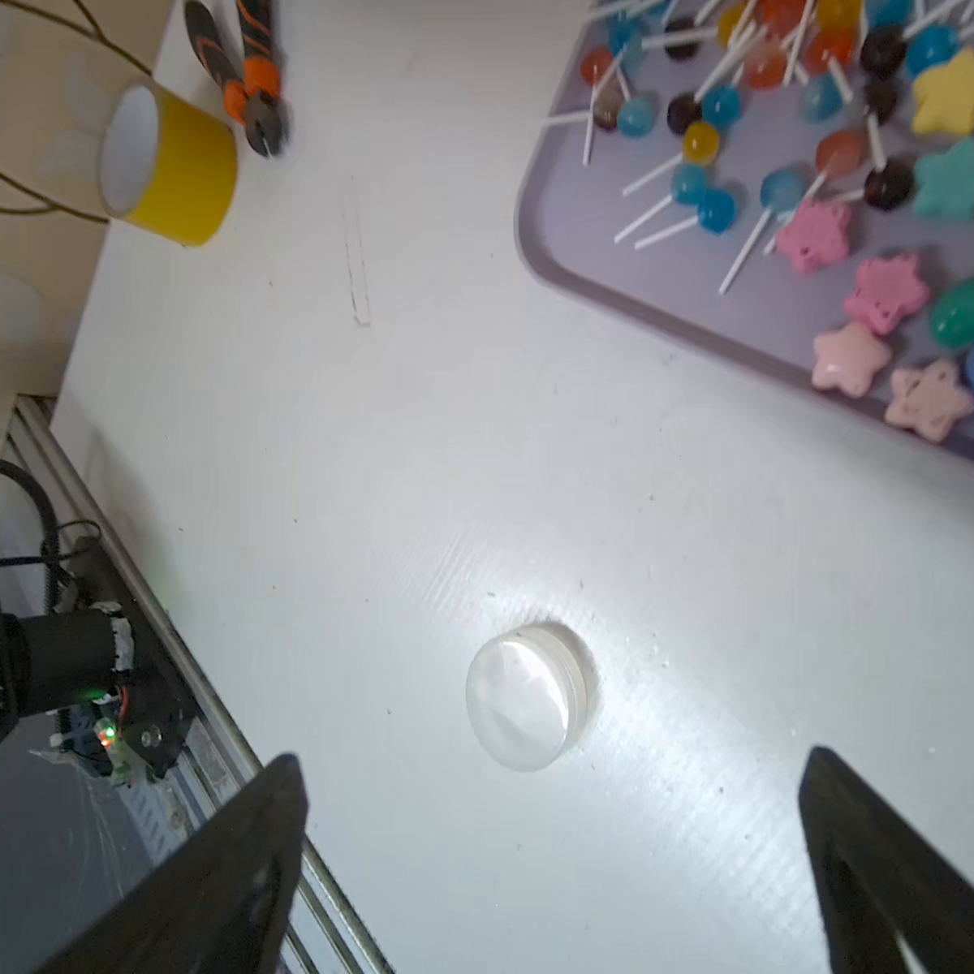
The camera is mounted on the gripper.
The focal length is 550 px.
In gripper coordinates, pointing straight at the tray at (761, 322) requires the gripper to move up.
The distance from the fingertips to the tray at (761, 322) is 168 millimetres.
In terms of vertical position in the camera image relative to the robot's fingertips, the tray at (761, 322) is further up.
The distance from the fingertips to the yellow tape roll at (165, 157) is 433 millimetres.
